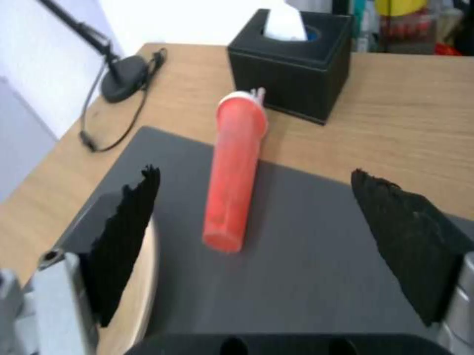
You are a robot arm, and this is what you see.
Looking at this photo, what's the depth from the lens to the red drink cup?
I'd estimate 37.9 centimeters.
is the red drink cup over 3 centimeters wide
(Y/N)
Y
